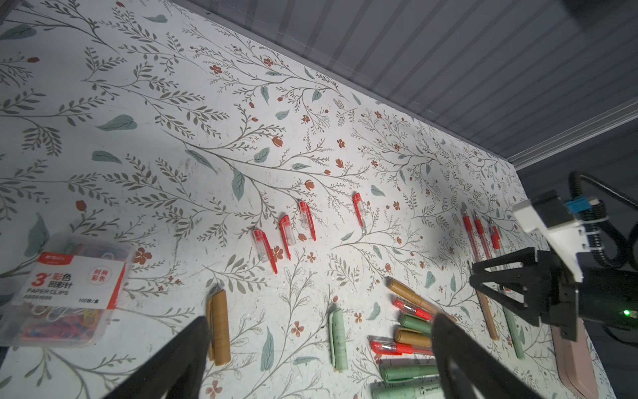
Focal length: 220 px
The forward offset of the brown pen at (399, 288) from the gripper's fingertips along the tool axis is 167 mm.
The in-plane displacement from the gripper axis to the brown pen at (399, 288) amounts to 115 mm right and 161 mm down.
